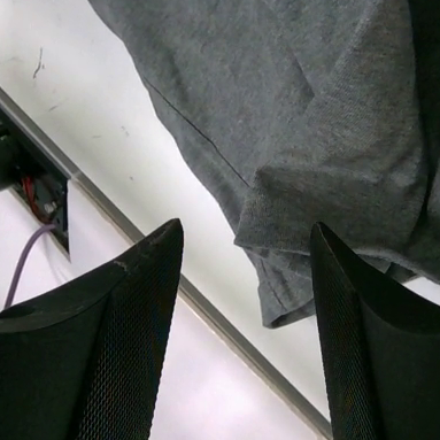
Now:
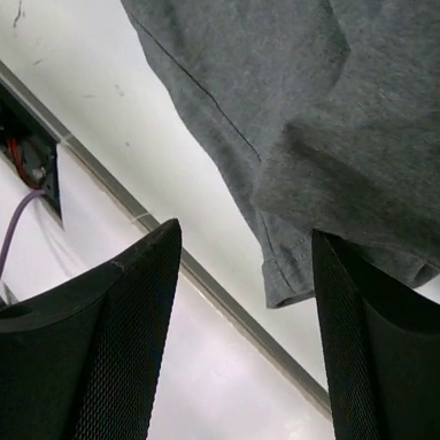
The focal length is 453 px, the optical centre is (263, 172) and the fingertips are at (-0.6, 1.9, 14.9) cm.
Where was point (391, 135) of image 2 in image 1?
[344, 169]
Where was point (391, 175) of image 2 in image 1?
[348, 203]
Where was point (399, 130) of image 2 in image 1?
[351, 163]
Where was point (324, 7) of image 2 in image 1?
[296, 66]
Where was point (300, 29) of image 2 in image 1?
[279, 84]
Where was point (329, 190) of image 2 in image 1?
[302, 221]
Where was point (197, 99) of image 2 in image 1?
[199, 145]
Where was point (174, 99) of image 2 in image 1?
[179, 146]
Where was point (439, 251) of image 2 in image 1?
[397, 259]
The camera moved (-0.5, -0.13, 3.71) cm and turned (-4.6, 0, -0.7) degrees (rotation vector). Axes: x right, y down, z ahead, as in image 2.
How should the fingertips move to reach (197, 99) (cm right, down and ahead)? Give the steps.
Same point in image 1: (199, 145)
Lens distortion: small
With the camera's turn undone = (199, 145) rotated by (4.6, 0, 0.7) degrees = (199, 107)
Shift in y = 107 − 99 = 8 px, too small to triangulate
Depth by eye ≈ 23.2 cm
Right of the camera = (x − centre x) × depth ÷ focal length = (197 − 263) × 23.2 ÷ 453 = -3.4 cm
Down from the camera = (y − centre y) × depth ÷ focal length = (99 − 172) × 23.2 ÷ 453 = -3.7 cm
Offset = (right, down, depth) − fingertips = (-3.4, -3.7, 23.2) − (-0.6, 1.9, 14.9) = (-2.8, -5.6, 8.3) cm
Between the fingers? no
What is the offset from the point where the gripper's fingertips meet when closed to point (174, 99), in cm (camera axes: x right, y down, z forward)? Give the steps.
Same point in image 1: (179, 146)
Lens distortion: small
With the camera's turn undone = (179, 146) rotated by (4.6, 0, 0.7) degrees = (179, 108)
Shift in y = 108 − 99 = 9 px, too small to triangulate
Depth by eye ≈ 23.8 cm
Right of the camera = (x − centre x) × depth ÷ focal length = (174 − 263) × 23.8 ÷ 453 = -4.7 cm
Down from the camera = (y − centre y) × depth ÷ focal length = (99 − 172) × 23.8 ÷ 453 = -3.8 cm
Offset = (right, down, depth) − fingertips = (-4.7, -3.8, 23.8) − (-0.6, 1.9, 14.9) = (-4.1, -5.7, 8.9) cm
Between the fingers? no
